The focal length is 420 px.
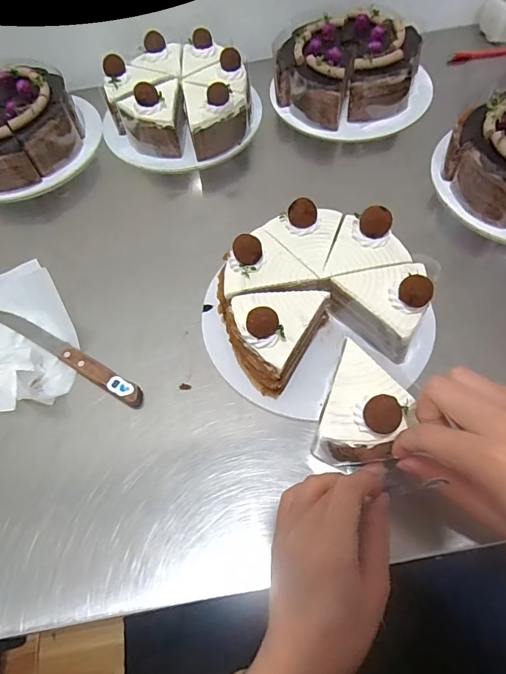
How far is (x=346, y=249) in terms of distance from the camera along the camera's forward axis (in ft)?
1.20

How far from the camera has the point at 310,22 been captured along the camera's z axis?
52.2 centimetres

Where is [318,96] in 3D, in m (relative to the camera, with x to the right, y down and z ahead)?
(0.077, -0.283, 0.491)

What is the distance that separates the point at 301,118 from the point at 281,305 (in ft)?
1.02

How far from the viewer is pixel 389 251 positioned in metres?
0.36

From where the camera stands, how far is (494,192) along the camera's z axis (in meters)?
0.41

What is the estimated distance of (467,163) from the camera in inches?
16.54

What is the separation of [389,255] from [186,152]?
0.30m

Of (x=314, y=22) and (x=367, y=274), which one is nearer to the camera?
(x=367, y=274)

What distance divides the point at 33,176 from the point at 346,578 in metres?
0.53

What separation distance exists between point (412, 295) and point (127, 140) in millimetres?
416

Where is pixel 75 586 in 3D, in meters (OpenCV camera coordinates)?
(-0.131, 0.184, 0.308)

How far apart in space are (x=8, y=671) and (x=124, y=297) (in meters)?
0.91

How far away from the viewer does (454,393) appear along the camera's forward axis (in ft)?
0.79

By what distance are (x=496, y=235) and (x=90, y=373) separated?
1.373 feet

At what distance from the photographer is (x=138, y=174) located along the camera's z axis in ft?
1.81

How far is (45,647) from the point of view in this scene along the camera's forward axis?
91.5 centimetres

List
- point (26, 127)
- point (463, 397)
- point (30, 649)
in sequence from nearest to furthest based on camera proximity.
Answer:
1. point (463, 397)
2. point (26, 127)
3. point (30, 649)

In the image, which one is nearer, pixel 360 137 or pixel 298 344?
pixel 298 344

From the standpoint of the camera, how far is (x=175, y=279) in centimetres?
47.4

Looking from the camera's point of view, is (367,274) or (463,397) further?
(367,274)

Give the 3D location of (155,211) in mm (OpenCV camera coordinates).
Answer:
(-122, -156, 521)

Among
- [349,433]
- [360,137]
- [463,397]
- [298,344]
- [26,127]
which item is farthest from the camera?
[360,137]
